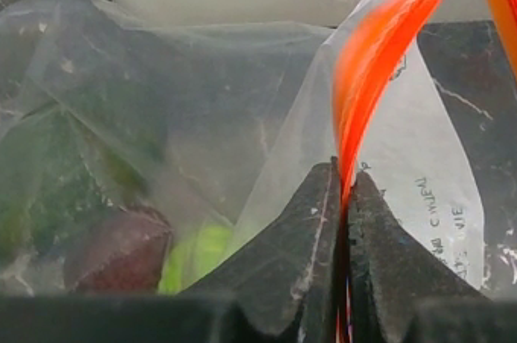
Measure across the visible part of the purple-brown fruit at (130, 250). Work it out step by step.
Physical span ≈ 4.4 cm
Edges: (70, 250), (168, 250)
Apparent span = 168 - 70 = 98 px
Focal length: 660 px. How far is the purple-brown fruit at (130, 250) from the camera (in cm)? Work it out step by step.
Distance = focal length × physical span / apparent span = 660 × 4.4 / 98 = 29.6 cm
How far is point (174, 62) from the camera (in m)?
0.333
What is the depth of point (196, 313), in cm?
4.0
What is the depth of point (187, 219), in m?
0.320
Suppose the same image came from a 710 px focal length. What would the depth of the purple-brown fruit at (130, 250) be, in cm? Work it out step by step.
Distance = focal length × physical span / apparent span = 710 × 4.4 / 98 = 31.9 cm
